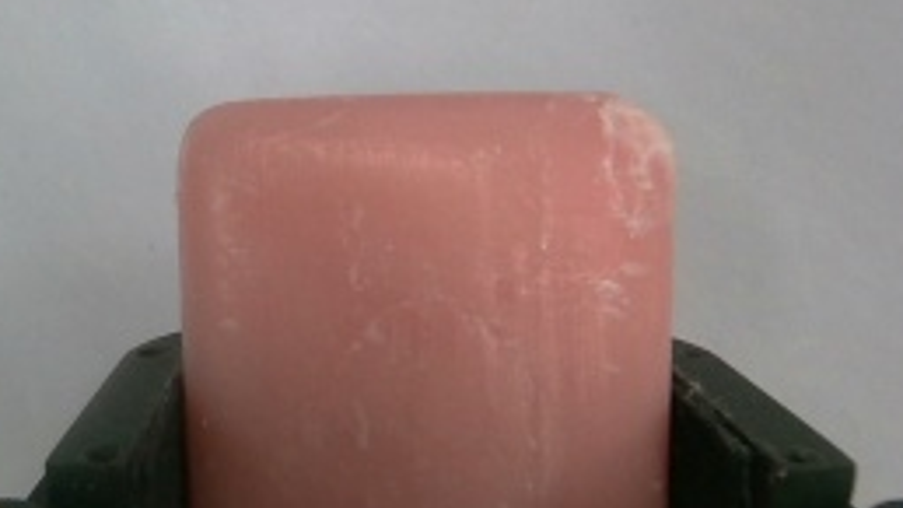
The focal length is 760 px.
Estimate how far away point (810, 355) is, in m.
0.127
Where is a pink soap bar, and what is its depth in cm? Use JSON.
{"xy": [428, 236], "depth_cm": 7.4}
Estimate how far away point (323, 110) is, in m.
0.076
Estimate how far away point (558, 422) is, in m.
0.076
